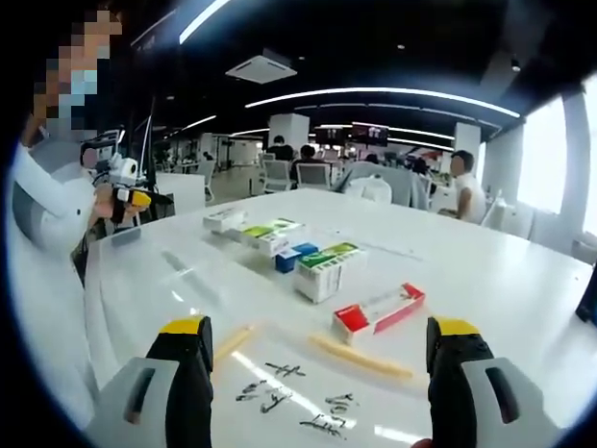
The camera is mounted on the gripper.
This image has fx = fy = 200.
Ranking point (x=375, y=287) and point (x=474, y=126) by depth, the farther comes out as point (x=474, y=126).
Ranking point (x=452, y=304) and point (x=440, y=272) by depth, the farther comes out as point (x=440, y=272).
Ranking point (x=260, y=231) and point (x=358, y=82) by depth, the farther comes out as point (x=358, y=82).
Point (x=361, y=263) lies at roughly 33 centimeters from the camera.
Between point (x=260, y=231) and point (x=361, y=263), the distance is 19 centimeters.
